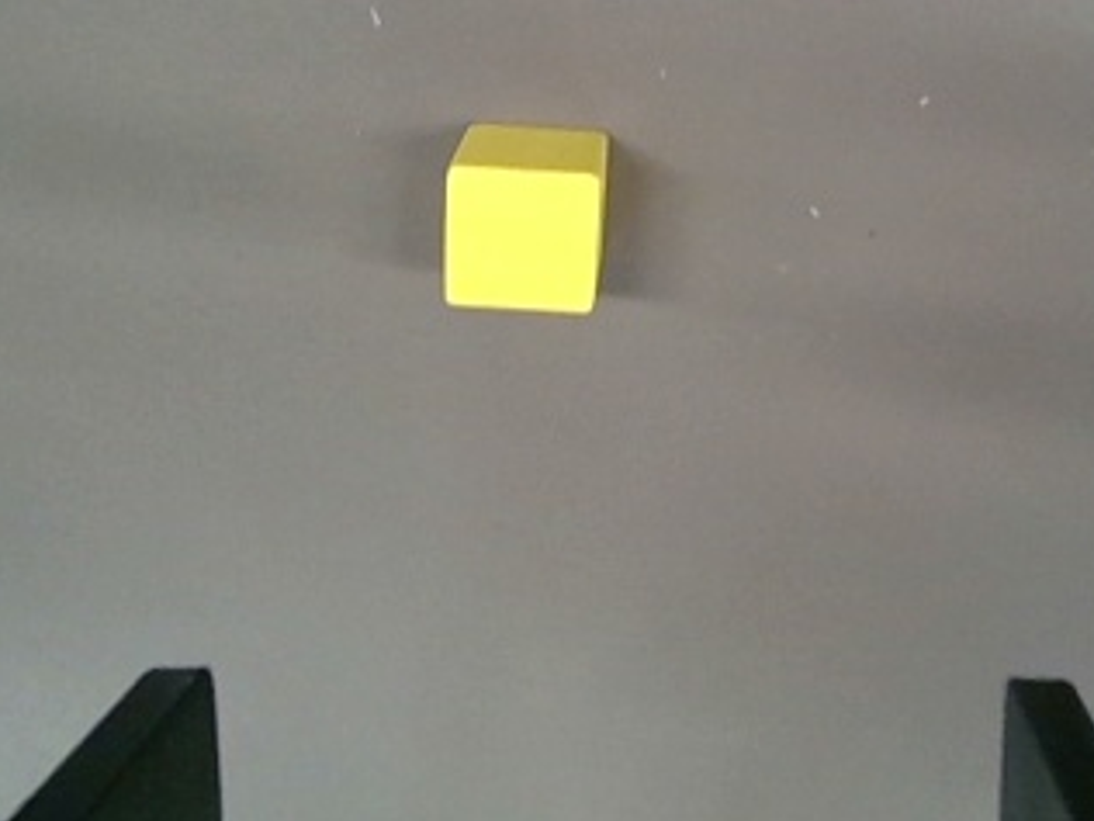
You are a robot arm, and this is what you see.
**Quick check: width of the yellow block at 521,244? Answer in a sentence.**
The yellow block at 521,244 is approximately 4.9 cm in width.

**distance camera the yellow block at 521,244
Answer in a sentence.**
Seen from the camera, the yellow block at 521,244 lies at a depth of 43.9 cm.

